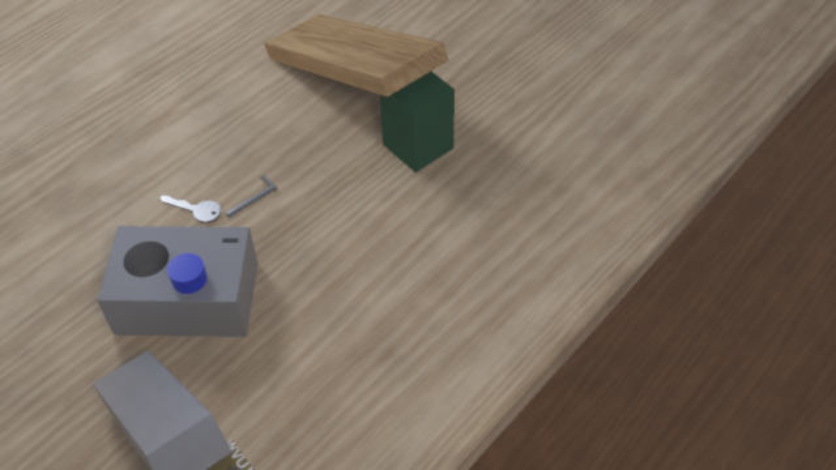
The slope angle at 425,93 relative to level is 0 deg.
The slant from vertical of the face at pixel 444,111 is 0 deg.
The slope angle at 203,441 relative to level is 57 deg.
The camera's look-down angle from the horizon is 51 deg.
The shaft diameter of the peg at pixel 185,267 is 26 mm.
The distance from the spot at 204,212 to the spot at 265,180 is 59 mm.
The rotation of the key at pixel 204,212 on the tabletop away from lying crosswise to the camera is 31 deg.
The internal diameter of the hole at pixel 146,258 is 34 mm.
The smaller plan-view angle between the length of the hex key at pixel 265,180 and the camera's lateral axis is 40 deg.
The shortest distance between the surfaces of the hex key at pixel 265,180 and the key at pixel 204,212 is 5 mm.
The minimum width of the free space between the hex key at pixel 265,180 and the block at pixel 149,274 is 47 mm.
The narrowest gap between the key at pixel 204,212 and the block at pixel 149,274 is 41 mm.
